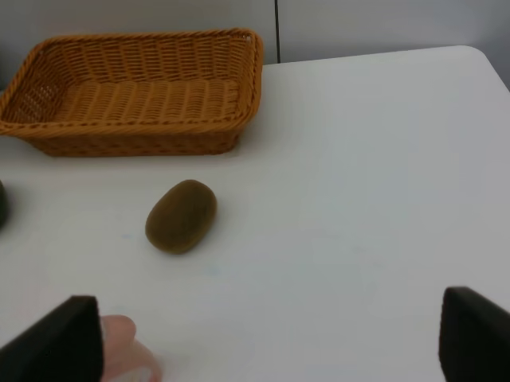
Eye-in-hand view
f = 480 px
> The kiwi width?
7.8cm
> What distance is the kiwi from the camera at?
45.5cm
